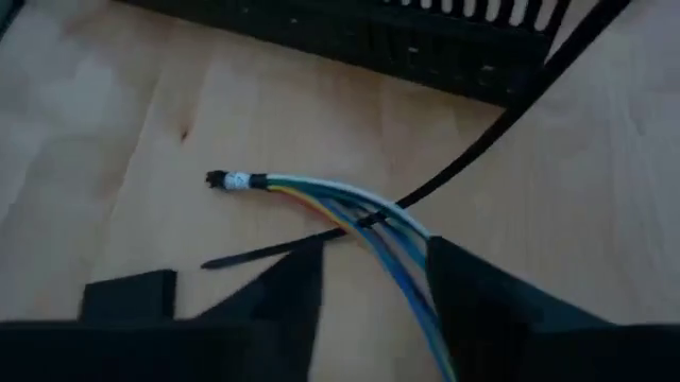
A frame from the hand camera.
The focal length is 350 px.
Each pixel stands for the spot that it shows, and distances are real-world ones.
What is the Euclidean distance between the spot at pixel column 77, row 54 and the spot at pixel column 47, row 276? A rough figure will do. The distance is about 9 inches.
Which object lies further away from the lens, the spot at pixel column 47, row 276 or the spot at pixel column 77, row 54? Probably the spot at pixel column 77, row 54.
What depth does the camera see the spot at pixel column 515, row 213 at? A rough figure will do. Somewhere near 7 inches.
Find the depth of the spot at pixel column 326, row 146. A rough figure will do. I'd estimate 8 inches.
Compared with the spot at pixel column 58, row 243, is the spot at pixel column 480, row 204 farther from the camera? No.
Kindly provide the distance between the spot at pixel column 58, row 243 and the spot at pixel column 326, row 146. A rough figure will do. Roughly 7 inches.
